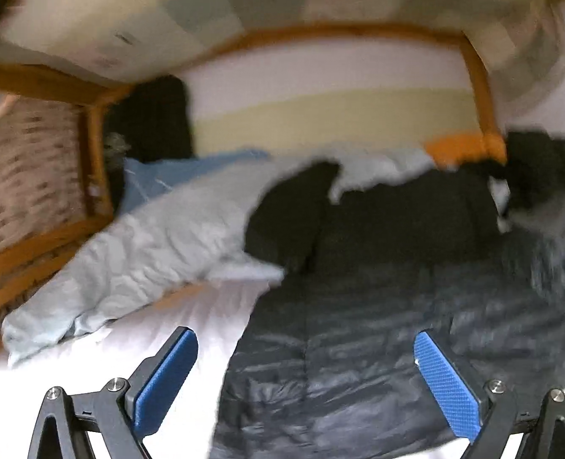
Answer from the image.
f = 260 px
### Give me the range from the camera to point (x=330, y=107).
~1.069 m

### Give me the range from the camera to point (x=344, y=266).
~0.489 m

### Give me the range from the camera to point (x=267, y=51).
~1.012 m

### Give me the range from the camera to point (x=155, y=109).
~1.017 m

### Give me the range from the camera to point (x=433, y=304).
~0.306 m

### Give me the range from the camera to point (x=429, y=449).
~0.132 m

